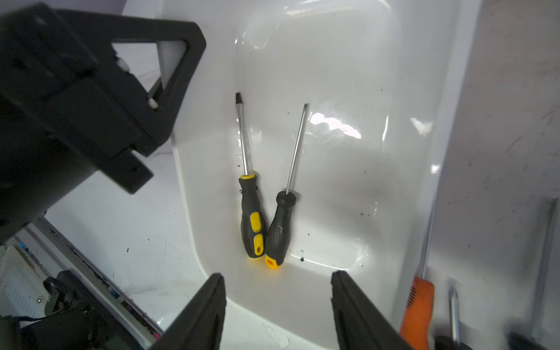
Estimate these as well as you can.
Looking at this wrist camera image, in which direction, left or right, would the thick screwdriver at (251, 212) have to be shifted to sit in line with the gripper?
Options: left | right
-> right
Imagine sliding the thin screwdriver at (280, 224) to where the thick screwdriver at (251, 212) is: how far left/right, up/down and forward/back does it go, by the camera's axes?
Options: left by 0.028 m, then up by 0.009 m, then forward by 0.006 m | right by 0.028 m, then up by 0.009 m, then forward by 0.006 m
-> left by 0.028 m, then up by 0.009 m, then forward by 0.006 m
